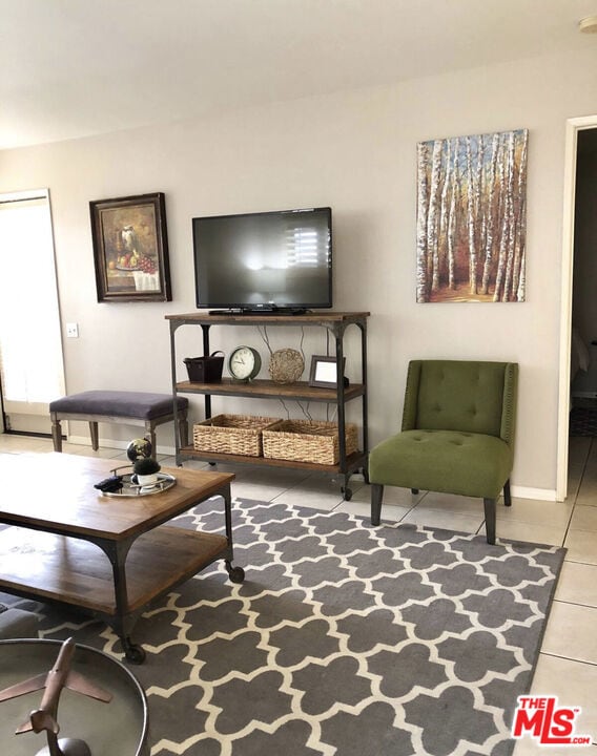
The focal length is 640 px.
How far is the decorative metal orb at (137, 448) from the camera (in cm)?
274.4
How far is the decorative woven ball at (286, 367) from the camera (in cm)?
419.5
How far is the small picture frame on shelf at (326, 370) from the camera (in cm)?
396.5
